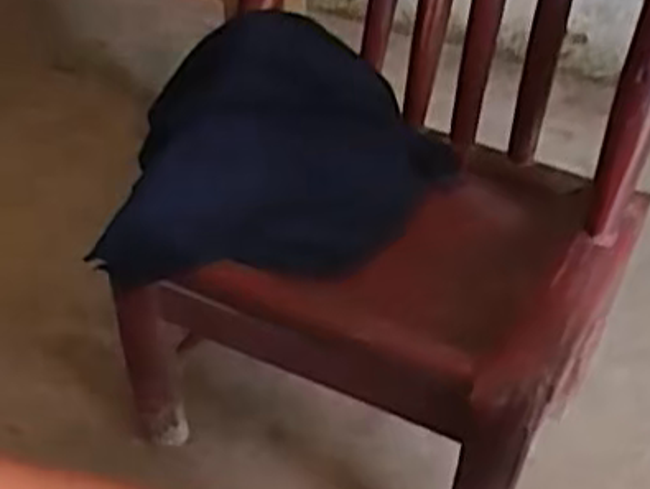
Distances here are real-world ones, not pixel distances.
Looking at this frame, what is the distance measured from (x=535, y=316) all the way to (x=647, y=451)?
35.2cm

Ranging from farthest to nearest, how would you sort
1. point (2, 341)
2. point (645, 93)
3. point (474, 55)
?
point (2, 341)
point (474, 55)
point (645, 93)

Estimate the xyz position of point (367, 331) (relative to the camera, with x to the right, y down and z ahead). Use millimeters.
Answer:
(31, 63, 709)

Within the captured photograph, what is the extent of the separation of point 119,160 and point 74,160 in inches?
2.98

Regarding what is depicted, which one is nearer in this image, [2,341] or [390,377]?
[390,377]

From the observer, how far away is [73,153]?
129.0 cm

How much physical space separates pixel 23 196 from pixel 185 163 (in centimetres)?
58.1

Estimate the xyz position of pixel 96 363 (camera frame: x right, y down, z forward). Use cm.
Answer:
(-24.3, 12.5, 101.7)

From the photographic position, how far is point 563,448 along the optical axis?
3.105 feet

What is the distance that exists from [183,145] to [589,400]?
1.565 feet

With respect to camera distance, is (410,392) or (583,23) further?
(583,23)

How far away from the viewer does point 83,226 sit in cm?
123.9

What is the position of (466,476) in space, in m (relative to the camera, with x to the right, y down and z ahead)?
(0.101, 0.166, 0.703)

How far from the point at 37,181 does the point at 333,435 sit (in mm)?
571

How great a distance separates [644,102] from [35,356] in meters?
0.659

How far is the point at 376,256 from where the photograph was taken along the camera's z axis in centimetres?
77.4

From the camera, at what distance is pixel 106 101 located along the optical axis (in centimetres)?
133.3

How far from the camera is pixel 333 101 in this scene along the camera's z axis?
31.46 inches

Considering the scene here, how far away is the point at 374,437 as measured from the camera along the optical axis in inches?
38.14

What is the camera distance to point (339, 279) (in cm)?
75.4

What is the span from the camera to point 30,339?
1019 millimetres

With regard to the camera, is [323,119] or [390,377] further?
[323,119]

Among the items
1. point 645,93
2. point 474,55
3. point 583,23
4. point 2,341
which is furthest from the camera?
point 583,23
